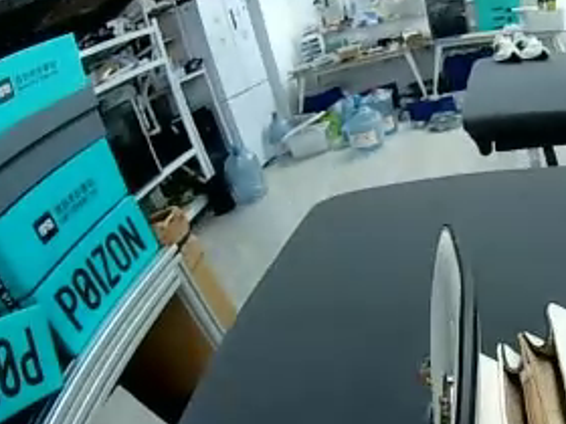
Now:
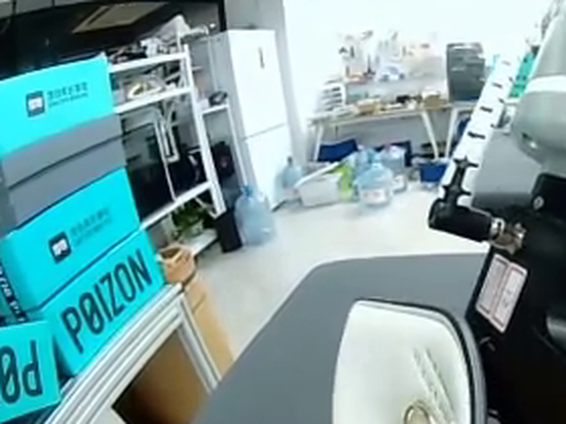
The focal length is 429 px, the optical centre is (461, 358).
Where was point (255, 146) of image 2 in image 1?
[237, 106]
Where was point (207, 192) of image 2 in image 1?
[193, 159]
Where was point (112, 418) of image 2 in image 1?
[119, 394]
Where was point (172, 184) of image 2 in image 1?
[157, 156]
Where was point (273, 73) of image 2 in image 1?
[248, 33]
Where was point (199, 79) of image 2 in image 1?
[171, 50]
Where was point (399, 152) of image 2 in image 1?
[385, 94]
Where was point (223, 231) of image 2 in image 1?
[214, 194]
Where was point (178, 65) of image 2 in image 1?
[149, 39]
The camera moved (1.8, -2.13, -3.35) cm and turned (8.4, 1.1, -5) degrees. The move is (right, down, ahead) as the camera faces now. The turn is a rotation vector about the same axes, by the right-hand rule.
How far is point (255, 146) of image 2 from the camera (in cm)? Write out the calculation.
Match in image 1: (237, 106)
Lens distortion: too large to triangulate
Depth ≈ 348.3 cm
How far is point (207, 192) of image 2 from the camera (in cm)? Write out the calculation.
Match in image 1: (193, 159)
Lens distortion: too large to triangulate
Depth ≈ 314.2 cm
